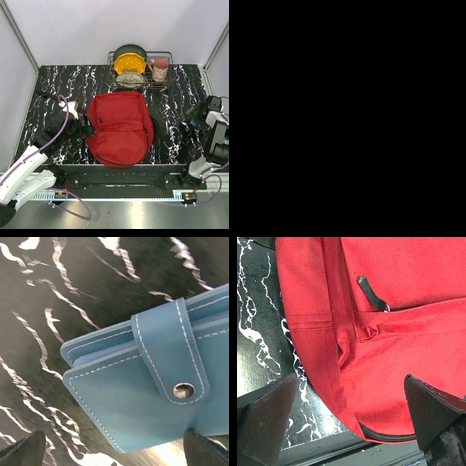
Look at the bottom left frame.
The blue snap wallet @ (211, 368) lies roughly 2.6 inches from the fingertips.
